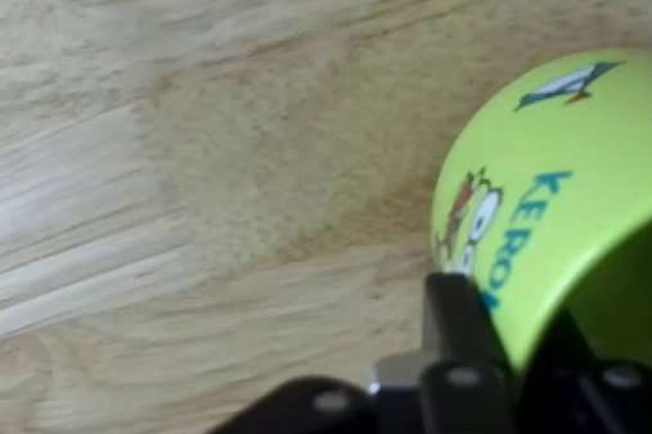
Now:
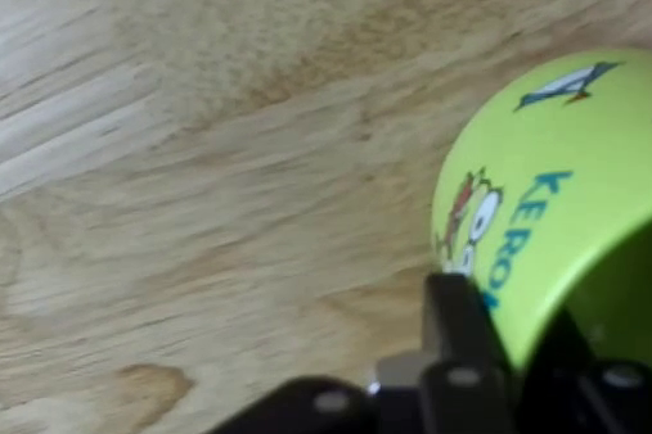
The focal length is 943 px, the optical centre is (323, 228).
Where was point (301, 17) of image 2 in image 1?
[328, 189]
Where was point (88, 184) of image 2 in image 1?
[119, 319]
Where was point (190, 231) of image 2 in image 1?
[209, 366]
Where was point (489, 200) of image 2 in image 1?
moved
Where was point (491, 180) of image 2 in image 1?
moved
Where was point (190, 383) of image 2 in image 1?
out of view
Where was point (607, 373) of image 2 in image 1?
on the gripper
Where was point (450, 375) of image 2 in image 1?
on the gripper
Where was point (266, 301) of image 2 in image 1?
hidden
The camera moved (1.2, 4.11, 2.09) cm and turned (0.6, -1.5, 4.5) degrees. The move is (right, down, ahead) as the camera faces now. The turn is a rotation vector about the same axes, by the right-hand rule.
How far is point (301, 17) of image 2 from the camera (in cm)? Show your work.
In image 1: (328, 189)
Lens distortion: small
Corrected for the turn = (328, 189) rotated by (-0.6, 1.5, -4.5) degrees = (350, 198)
Disparity in y = 198 - 17 = 181 px
Pixels from centre = 198 - 228 = -30 px
Depth = (focal length * move down - pixels from centre * move ahead) / disparity = (943 * 4.11 - (-30) * 2.09) / 181 = (3875.73 - (-62.7)) / 181 = 3938.43 / 181 = 21.8 cm
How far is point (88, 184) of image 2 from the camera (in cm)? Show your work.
In image 1: (119, 319)
Lens distortion: small
Corrected for the turn = (119, 319) rotated by (-0.6, 1.5, -4.5) degrees = (153, 343)
Disparity in y = 343 - 184 = 159 px
Pixels from centre = 343 - 228 = 115 px
Depth = (focal length * move down - pixels from centre * move ahead) / disparity = (943 * 4.11 - 115 * 2.09) / 159 = (3875.73 - 240.35) / 159 = 3635.38 / 159 = 22.9 cm
